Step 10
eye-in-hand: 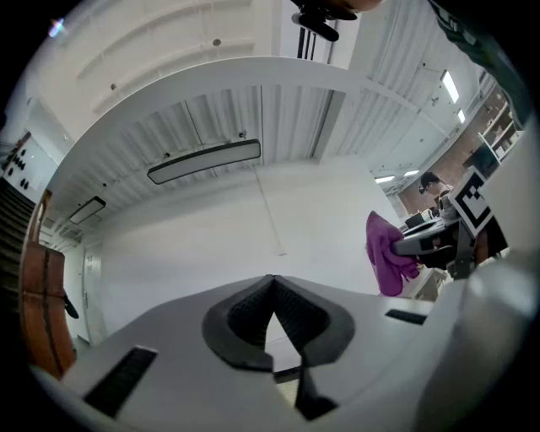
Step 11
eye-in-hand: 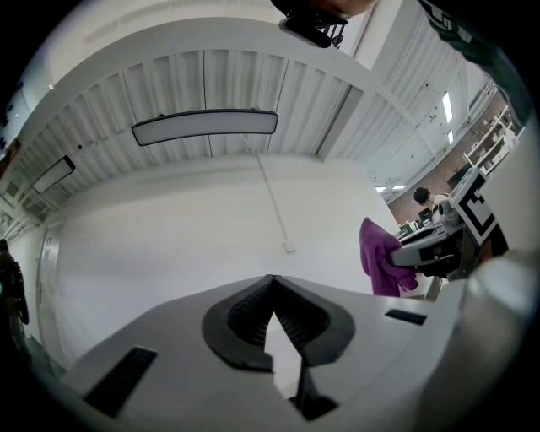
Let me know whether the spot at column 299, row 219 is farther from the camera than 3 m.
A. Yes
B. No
B
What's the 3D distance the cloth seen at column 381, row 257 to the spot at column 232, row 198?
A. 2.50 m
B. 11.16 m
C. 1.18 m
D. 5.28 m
C
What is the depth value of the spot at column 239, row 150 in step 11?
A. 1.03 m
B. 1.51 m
B
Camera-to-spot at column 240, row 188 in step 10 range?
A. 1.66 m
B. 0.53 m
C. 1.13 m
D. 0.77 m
A
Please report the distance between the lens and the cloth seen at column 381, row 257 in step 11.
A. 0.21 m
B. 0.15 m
B
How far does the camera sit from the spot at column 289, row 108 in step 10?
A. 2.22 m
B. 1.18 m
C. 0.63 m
B
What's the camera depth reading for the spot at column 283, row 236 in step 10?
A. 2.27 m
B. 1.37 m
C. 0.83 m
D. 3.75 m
B
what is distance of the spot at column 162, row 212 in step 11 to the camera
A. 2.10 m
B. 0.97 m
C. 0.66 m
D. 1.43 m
B
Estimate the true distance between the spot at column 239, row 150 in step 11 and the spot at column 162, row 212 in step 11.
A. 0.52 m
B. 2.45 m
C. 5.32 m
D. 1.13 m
D
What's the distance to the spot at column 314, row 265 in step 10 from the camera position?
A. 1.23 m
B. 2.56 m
A
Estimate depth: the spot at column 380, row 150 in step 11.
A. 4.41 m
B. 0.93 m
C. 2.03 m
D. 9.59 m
C
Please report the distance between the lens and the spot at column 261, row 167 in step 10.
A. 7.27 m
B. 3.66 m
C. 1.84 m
C
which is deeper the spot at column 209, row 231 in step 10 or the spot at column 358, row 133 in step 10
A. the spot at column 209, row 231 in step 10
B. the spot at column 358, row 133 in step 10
B
